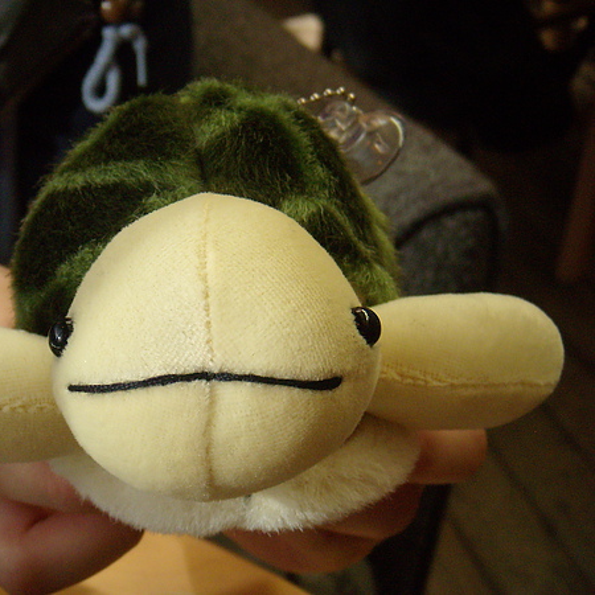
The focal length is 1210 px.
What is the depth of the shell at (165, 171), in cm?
36.5
